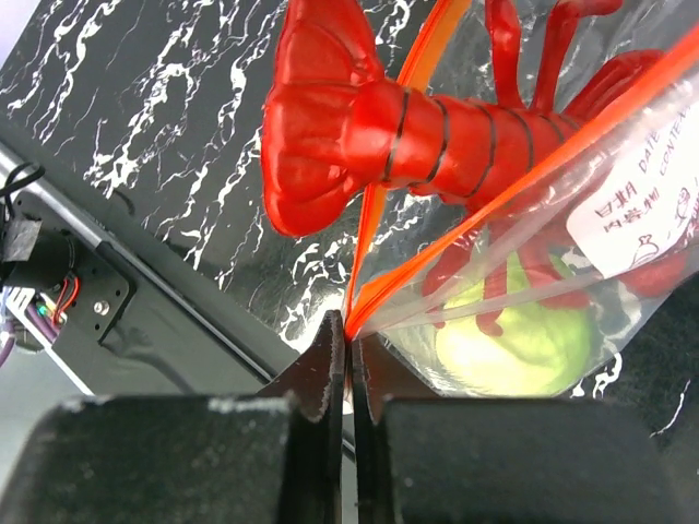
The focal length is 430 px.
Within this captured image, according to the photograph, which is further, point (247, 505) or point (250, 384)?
point (250, 384)

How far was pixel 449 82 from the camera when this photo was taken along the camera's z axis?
1.159 ft

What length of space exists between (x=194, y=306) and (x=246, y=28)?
278 millimetres

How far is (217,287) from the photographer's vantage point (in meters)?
0.40

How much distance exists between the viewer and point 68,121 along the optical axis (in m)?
0.48

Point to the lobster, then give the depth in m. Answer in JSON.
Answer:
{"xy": [404, 127], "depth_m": 0.155}

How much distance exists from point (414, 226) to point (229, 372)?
205mm

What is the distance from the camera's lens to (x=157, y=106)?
1.452 feet

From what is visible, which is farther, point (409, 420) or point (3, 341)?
point (3, 341)

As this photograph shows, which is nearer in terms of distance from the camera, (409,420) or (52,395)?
(409,420)

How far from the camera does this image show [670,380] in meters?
0.28

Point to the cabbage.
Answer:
[508,344]

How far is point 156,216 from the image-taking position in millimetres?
425

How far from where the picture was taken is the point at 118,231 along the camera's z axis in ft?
1.44

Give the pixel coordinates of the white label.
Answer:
(644,207)

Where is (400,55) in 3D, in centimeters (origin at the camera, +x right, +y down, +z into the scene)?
(4.0, -18.4, 37.0)

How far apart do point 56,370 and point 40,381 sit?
0.02m

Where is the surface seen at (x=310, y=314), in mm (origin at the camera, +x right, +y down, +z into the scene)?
(-37, 41, 363)

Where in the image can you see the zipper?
[501,201]

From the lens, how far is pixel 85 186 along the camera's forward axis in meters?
0.46

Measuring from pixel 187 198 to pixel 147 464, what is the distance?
1.380 ft
